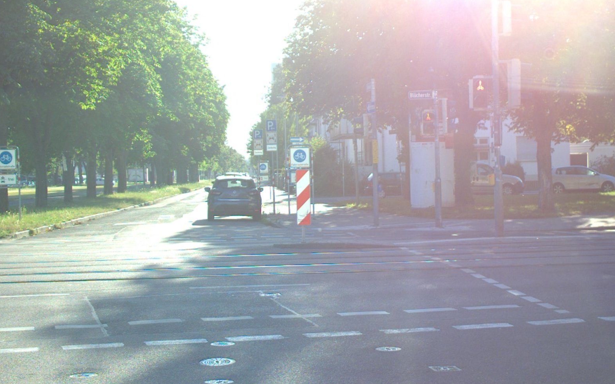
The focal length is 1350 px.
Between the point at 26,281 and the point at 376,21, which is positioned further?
the point at 376,21

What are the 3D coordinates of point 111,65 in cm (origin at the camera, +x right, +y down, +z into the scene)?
(-784, -504, 5402)

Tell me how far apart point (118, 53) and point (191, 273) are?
119ft

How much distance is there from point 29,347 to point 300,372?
275 cm

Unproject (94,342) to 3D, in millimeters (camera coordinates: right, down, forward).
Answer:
(-1895, 1325, 11934)

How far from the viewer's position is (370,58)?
44.3 metres

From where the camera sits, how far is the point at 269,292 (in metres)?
15.8

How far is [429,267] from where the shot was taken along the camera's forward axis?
18.8 metres

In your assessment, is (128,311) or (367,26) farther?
(367,26)

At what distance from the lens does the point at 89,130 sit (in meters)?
72.0

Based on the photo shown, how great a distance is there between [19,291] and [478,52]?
23.1m

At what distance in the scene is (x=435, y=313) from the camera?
1351 centimetres

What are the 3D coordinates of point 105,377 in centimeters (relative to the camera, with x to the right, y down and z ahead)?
(-151, 137, 1003)

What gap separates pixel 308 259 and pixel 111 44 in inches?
1344

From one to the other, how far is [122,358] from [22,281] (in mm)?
7364

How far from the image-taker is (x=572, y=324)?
12483mm

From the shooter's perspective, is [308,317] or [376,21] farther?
[376,21]

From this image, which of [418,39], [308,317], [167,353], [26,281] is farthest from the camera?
[418,39]

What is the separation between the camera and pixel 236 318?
13.4 metres

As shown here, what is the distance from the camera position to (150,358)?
10853 millimetres

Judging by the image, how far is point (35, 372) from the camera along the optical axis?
406 inches

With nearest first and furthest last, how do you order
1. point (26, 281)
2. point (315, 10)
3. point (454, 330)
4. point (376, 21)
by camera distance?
point (454, 330)
point (26, 281)
point (376, 21)
point (315, 10)

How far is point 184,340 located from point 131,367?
1452 millimetres
